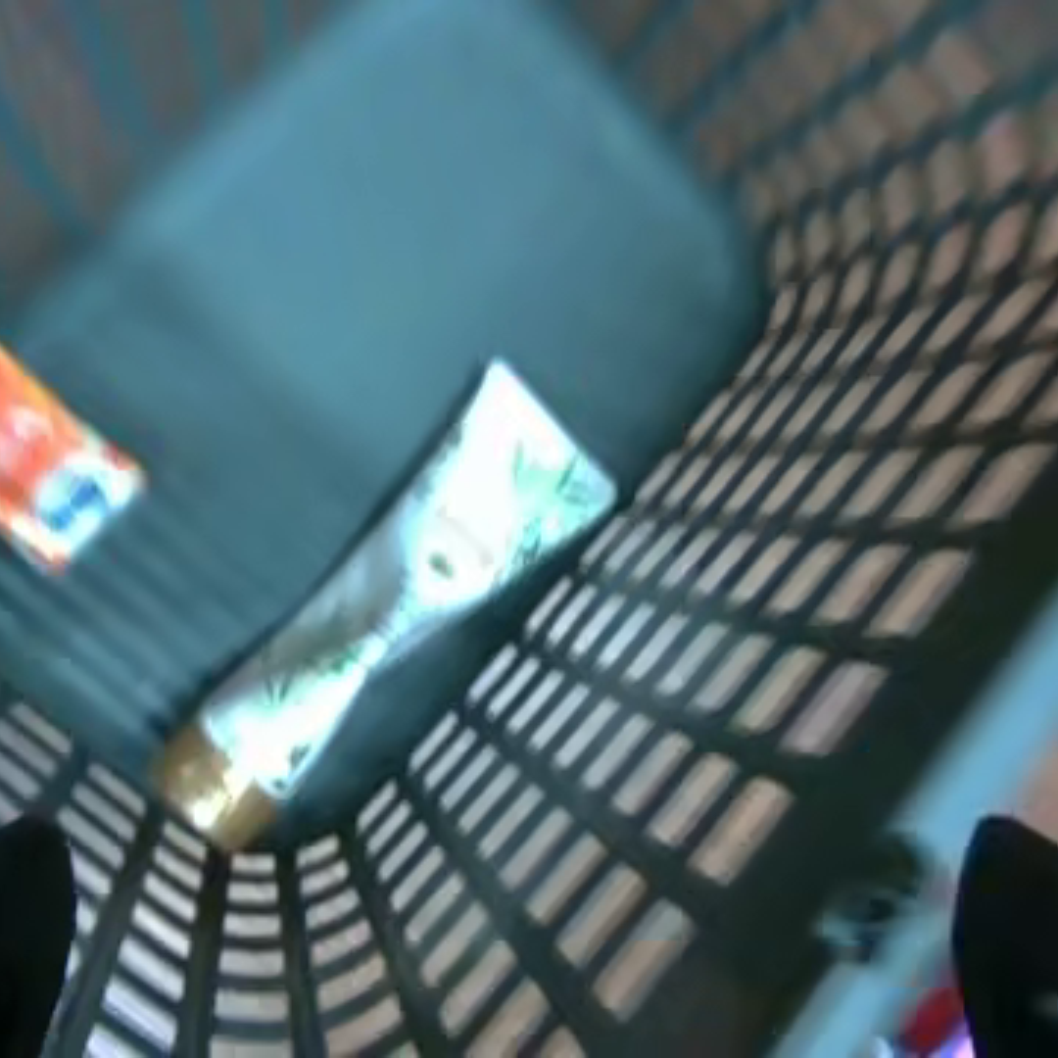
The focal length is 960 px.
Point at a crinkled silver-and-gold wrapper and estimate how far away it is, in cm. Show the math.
Location: (392, 601)
Edge pixels: (177, 809), (562, 425)
Span in the image = sqrt((562 - 177)^2 + (809 - 425)^2) = 544 px
Actual span: about 21.0 cm
Depth = focal length * actual span / span in the image = 960 * 21.0 / 544 = 37.1 cm
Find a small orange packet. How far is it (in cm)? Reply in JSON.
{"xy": [10, 451], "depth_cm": 33.6}
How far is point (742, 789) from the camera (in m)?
0.228
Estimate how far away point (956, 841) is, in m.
0.184
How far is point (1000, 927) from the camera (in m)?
0.087
